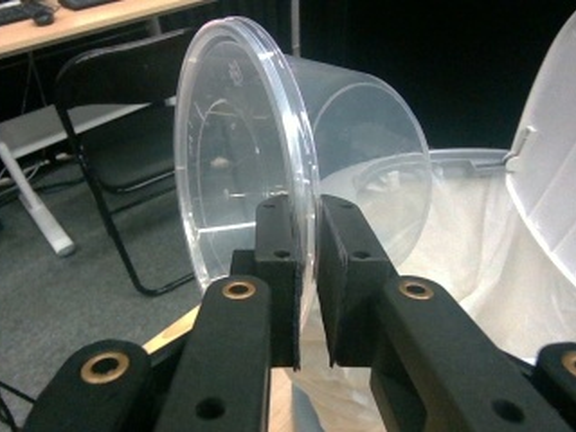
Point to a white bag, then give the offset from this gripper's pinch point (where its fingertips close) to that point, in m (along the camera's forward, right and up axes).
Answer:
[465, 243], offset (0.244, 0.154, -0.018)

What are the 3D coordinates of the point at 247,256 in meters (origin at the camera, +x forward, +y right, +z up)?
(0.089, -0.009, -0.009)

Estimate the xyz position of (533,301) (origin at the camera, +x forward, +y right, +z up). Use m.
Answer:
(0.316, 0.193, -0.067)

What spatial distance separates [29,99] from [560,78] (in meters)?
1.81

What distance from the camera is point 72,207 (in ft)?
5.19

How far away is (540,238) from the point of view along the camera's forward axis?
27.3 cm

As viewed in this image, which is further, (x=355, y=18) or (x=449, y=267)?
(x=355, y=18)

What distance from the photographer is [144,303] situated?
121.9 centimetres

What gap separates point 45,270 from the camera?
1328mm

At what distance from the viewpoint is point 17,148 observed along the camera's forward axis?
4.717 feet

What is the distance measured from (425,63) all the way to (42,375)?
148.6 cm

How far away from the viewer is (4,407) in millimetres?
982

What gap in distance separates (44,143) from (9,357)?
2.724 ft

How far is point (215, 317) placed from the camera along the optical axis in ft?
0.21

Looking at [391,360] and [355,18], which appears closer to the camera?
[391,360]

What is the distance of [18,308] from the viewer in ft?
3.97

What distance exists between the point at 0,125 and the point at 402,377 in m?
1.73

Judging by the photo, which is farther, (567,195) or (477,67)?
(477,67)
